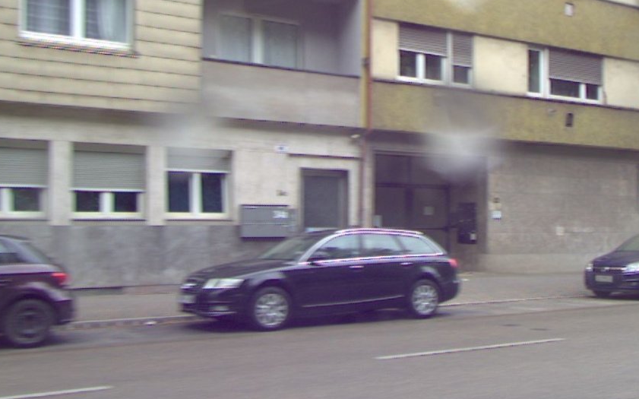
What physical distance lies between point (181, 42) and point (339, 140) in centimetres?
424

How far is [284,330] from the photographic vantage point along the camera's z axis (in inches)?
371

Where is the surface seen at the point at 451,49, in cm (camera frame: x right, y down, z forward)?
(332, -360, 1872)

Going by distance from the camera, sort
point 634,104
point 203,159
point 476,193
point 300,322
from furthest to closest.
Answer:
point 634,104 > point 476,193 > point 203,159 > point 300,322

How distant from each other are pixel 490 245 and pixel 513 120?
321cm

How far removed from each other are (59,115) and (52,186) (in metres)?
1.30

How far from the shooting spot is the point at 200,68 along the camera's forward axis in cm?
1534

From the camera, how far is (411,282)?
1232cm

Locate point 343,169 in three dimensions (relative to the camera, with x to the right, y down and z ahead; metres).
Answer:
(0.56, -0.66, 17.42)

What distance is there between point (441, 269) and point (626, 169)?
38.9ft

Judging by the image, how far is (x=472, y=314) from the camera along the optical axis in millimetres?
11306

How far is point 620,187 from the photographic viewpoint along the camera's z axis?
72.2 ft

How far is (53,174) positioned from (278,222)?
4.73 meters

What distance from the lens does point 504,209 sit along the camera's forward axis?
19.8m

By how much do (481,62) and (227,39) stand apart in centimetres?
654

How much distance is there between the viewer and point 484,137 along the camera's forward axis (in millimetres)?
19439

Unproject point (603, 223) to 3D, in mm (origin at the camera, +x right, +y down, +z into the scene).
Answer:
(8296, 656, 21667)

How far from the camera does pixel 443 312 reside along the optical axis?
11.5m

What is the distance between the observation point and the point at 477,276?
1753 cm

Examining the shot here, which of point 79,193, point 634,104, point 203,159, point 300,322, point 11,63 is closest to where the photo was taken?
point 300,322

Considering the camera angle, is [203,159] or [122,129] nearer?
[122,129]

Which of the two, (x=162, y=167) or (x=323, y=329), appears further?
(x=162, y=167)

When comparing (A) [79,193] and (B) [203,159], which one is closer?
(A) [79,193]
